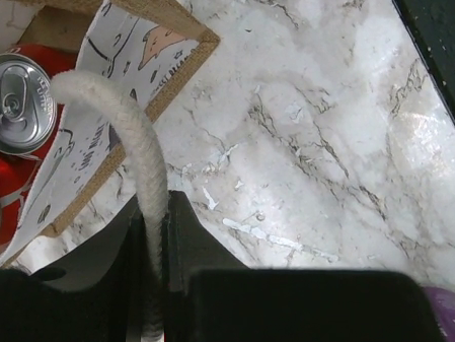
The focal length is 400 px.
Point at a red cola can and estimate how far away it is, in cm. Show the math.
Pixel: (15, 111)
Edge pixels: (2, 151), (31, 44)
Size in the image = √((31 − 2)² + (151 − 44)²) = 111 px
Physical size ≈ 6.0 cm
Depth = focal length × physical size / size in the image = 400 × 6.0 / 111 = 21.6 cm
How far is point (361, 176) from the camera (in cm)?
28.5
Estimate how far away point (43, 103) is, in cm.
20.7
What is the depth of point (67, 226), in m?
0.349
